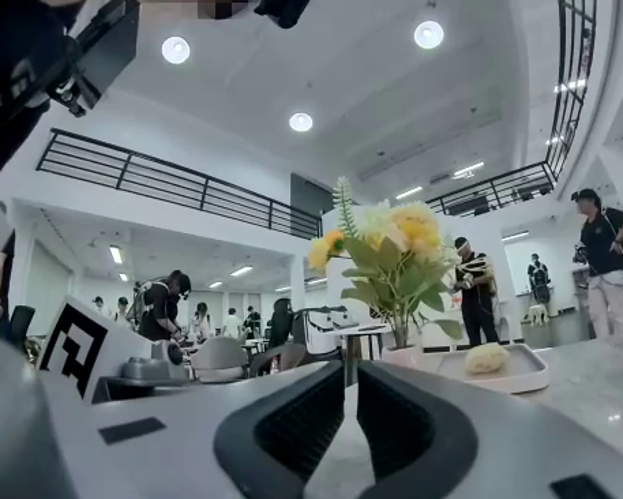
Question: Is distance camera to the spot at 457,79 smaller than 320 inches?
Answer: Yes.

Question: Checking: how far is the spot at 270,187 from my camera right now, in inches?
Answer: Its depth is about 191.0 inches.

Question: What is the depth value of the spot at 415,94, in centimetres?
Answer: It's about 400.0 centimetres away.

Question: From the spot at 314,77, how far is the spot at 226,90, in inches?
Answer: That's roughly 77.8 inches.

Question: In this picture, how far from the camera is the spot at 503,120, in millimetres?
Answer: Estimated at 3904 millimetres.

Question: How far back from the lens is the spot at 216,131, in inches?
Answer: Depth: 171.8 inches.

